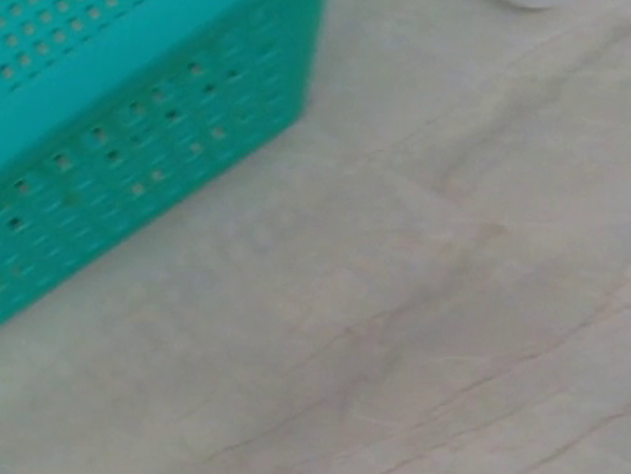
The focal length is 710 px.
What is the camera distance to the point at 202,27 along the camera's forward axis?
147 millimetres

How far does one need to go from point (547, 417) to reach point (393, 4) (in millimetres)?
159

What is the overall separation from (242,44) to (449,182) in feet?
0.28

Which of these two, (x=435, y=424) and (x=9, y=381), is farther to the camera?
(x=9, y=381)

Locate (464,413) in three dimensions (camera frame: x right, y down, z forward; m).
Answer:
(0.041, 0.050, 0.205)

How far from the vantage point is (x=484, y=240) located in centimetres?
22.8

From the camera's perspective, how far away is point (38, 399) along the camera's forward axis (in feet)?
0.73

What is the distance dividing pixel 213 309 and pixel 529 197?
0.10 metres

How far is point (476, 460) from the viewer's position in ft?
0.65

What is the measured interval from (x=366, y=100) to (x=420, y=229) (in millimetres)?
55

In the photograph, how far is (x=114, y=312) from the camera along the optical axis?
23.5 centimetres

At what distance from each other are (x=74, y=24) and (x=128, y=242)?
0.368 feet

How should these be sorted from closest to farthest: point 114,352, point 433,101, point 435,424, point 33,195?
point 33,195 → point 435,424 → point 114,352 → point 433,101

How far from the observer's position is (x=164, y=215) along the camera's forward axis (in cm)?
25.0

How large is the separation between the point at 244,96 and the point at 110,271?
0.259 feet

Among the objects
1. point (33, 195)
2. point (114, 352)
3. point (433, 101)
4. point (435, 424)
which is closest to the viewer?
point (33, 195)

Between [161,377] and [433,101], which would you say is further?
[433,101]

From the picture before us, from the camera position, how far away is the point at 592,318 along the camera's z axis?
213mm

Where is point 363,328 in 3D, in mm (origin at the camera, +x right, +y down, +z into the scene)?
(14, 28, 220)

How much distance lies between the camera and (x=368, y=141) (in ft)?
0.82

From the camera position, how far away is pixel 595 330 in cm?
21.1

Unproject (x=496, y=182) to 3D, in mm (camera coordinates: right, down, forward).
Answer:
(56, -17, 237)
